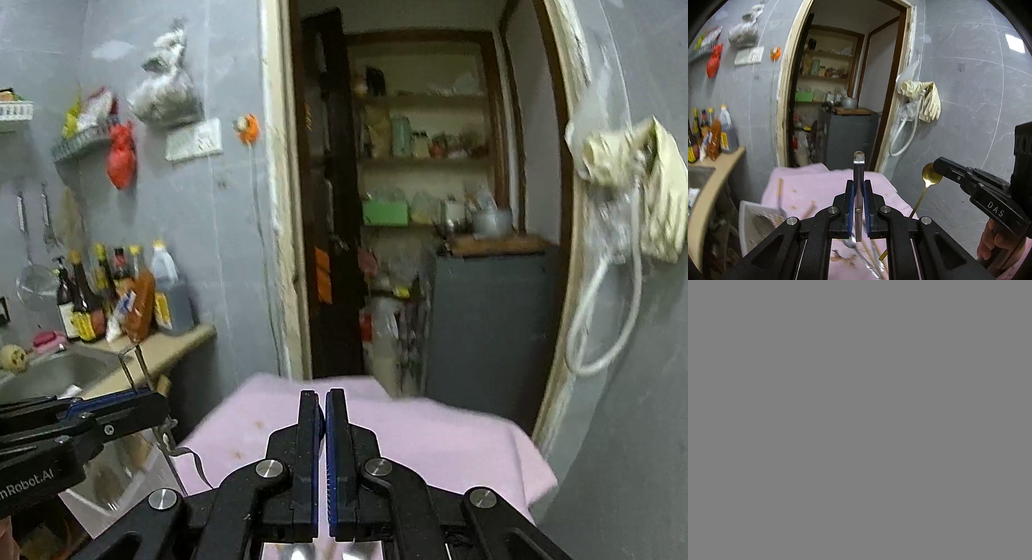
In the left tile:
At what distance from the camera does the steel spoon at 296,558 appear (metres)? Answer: 0.258
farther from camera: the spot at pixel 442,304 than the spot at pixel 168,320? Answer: Yes.
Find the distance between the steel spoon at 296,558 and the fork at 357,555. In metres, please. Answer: 0.064
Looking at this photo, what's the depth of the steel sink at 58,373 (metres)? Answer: 0.702
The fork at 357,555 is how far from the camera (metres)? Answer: 0.268
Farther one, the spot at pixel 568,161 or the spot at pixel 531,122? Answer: spot at pixel 531,122
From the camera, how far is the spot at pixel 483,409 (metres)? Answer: 1.164
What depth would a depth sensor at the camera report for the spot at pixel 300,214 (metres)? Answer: 0.833
